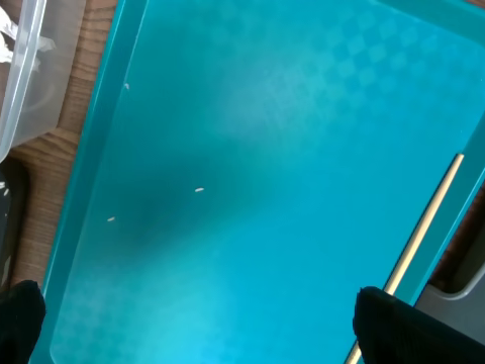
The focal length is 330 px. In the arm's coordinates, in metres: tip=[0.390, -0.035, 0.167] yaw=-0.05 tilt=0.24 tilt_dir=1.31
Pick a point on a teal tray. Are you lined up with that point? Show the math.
Teal tray: pixel (287, 112)
Spot straight below the gripper: (187, 179)
Error right in the image ≈ 0.076 m
Error up in the image ≈ 0.052 m
Image right, in the arm's axes = (cos(yaw), sin(yaw)) = (cos(-0.05), sin(-0.05)) = (0.999, -0.050)
Image up, in the arm's axes = (-sin(yaw), cos(yaw)) = (0.050, 0.999)
Move = error right × image right + error up × image up = 0.076 × (0.999, -0.050) + 0.052 × (0.050, 0.999) = (0.079, 0.048) m
New position = tip + move = (0.390, -0.035) + (0.079, 0.048) = (0.469, 0.013) m
Length of the move = √(0.079² + 0.048²) = 0.092 m
Lined up (within 0.02 m)? 0.092 ≥ 0.02, so no
